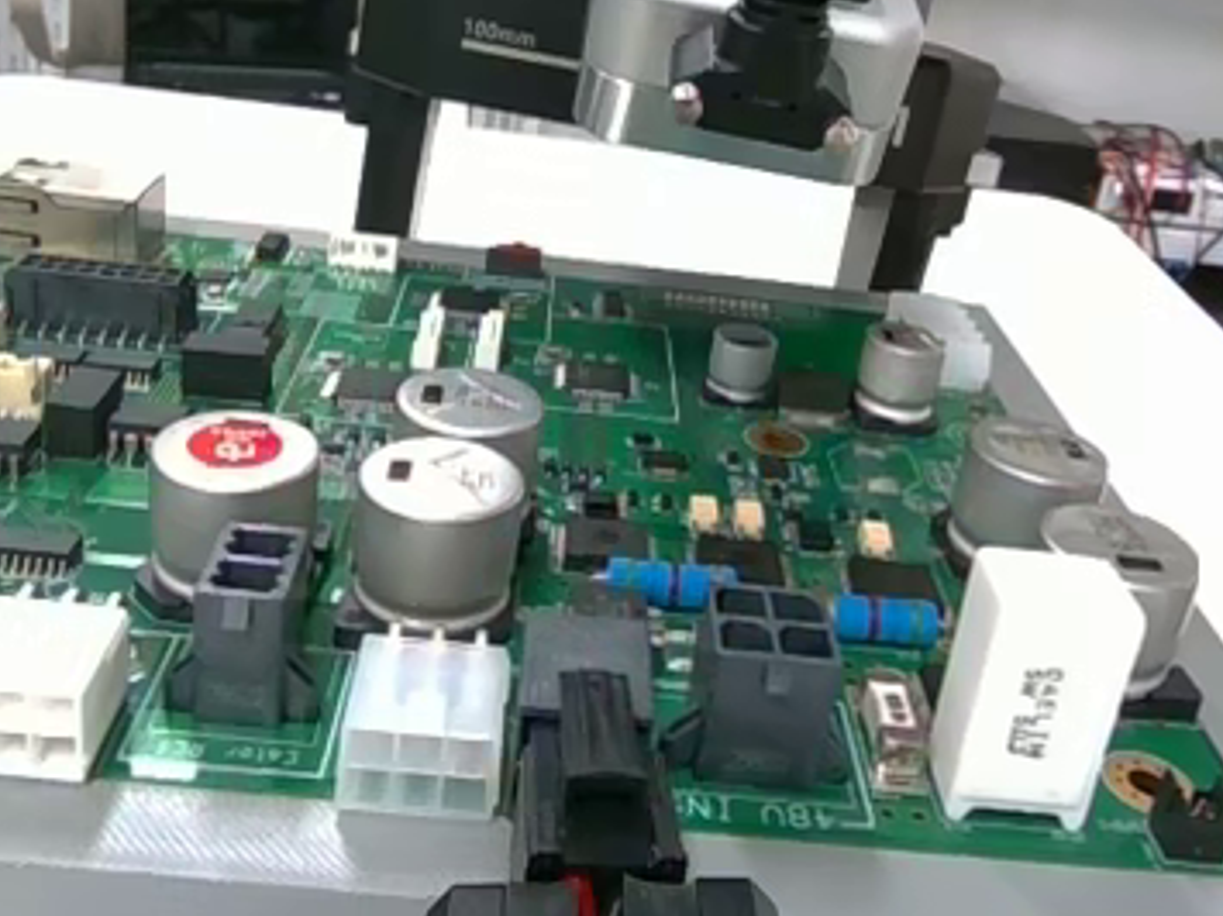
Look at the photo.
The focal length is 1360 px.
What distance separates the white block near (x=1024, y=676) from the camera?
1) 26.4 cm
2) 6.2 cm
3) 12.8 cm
3
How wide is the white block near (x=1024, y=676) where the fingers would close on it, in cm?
1.6 cm
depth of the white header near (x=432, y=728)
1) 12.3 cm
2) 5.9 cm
1
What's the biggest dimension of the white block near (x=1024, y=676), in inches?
1.0 in
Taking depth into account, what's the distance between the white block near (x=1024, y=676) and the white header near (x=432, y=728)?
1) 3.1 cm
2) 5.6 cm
2
